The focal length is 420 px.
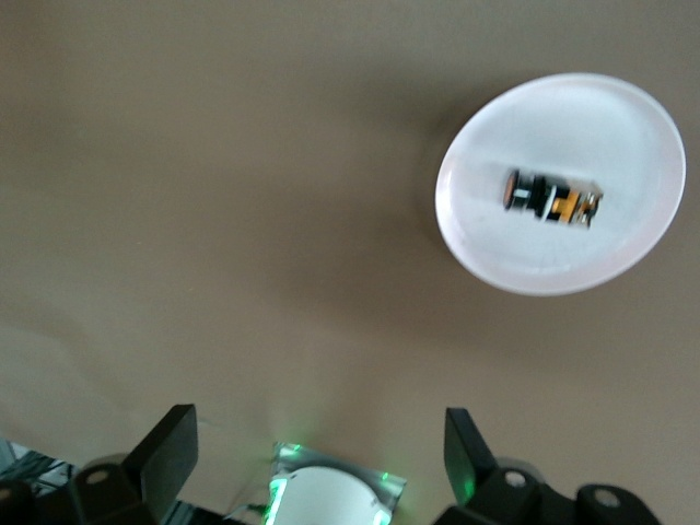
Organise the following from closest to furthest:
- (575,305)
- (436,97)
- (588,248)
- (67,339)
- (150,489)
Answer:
(150,489), (436,97), (588,248), (575,305), (67,339)

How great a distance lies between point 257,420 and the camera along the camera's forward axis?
589mm

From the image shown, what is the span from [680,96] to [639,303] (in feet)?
0.593

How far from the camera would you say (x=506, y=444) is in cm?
50.8

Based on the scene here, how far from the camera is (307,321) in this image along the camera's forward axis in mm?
484

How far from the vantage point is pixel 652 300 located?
1.261ft

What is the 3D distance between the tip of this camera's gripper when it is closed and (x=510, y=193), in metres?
0.254

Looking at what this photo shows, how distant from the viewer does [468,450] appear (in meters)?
0.119

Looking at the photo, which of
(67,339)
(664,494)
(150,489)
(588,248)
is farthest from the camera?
(67,339)

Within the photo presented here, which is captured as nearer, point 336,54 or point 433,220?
point 336,54

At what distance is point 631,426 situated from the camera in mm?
455

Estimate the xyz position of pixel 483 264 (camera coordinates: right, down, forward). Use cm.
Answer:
(12.1, 0.0, 39.0)

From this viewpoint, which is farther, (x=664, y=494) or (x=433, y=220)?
(x=664, y=494)

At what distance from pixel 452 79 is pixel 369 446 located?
0.457 m

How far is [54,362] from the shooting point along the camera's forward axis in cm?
63.0

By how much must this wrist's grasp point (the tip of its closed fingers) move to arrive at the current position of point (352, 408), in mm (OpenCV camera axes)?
(11, 123, 372)

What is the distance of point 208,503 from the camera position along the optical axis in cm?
73.0

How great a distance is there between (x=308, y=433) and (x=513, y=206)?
1.352ft

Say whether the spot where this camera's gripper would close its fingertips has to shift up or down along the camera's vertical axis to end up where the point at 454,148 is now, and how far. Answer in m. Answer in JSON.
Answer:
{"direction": "up", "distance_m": 0.154}

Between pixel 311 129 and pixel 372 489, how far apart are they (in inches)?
19.91

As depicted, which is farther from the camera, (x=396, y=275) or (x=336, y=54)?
(x=396, y=275)

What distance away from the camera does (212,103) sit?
0.385 metres

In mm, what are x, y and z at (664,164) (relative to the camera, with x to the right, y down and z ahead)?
(238, -76, 320)

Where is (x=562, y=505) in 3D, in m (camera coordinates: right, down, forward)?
(0.051, 0.059, 0.101)

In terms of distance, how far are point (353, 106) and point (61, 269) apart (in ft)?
1.412

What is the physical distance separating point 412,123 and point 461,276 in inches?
6.05

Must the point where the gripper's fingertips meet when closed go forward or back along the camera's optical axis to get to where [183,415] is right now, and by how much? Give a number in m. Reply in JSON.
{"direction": "back", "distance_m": 0.025}
